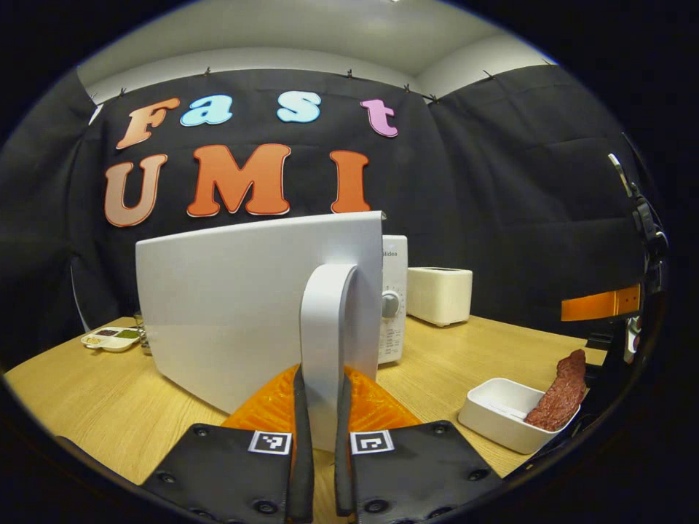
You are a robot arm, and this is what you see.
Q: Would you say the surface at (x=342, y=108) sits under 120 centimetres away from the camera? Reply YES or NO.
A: YES
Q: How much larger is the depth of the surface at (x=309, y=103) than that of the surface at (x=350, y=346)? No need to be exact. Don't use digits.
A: sixty-two centimetres
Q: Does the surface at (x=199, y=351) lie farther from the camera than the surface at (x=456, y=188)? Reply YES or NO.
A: NO
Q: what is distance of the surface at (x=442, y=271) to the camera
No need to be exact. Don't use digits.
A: fifty-eight centimetres
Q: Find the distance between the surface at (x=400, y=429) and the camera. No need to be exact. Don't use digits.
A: seven centimetres
